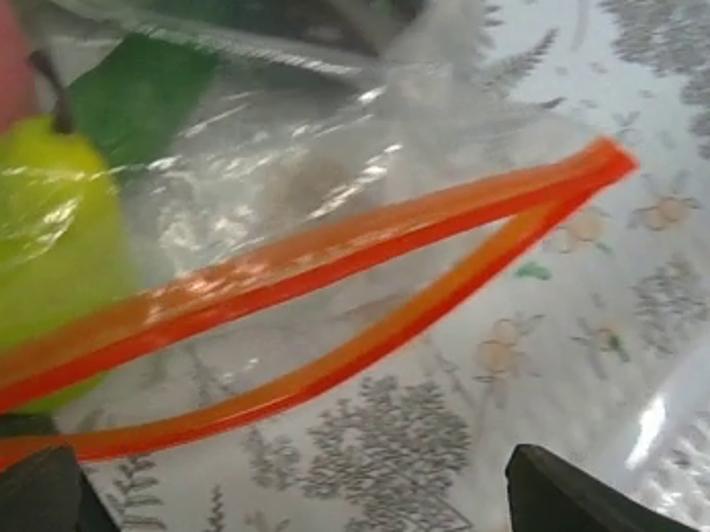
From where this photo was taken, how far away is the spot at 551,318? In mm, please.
293
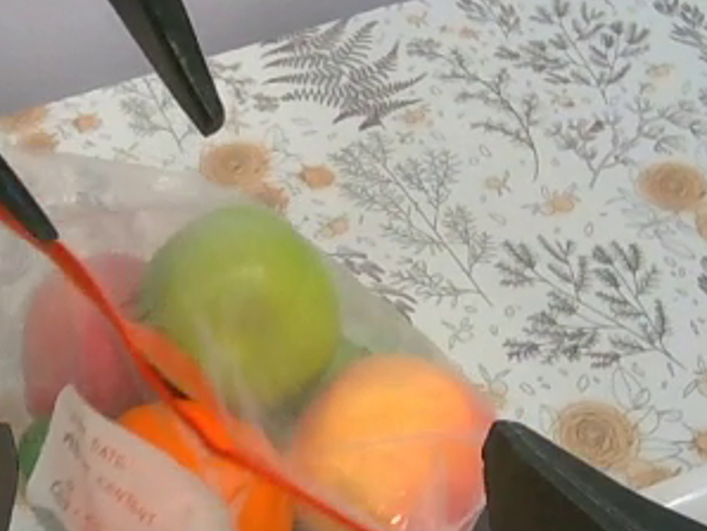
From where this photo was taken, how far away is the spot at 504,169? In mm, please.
585
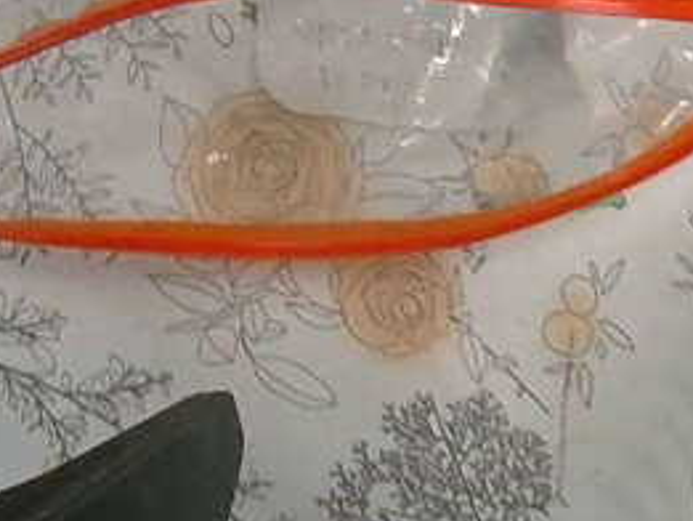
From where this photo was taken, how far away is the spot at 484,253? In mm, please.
251
